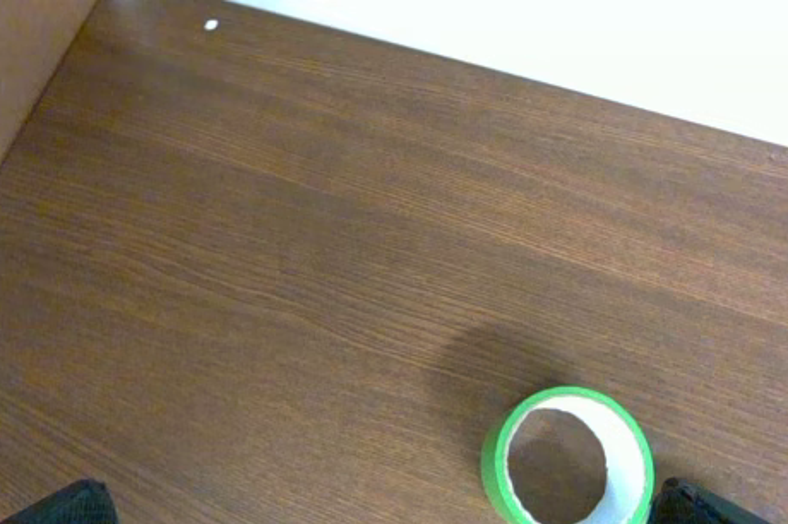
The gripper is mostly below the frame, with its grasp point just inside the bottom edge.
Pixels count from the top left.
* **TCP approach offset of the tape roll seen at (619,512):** 16.5 centimetres
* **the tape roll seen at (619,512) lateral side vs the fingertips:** Right
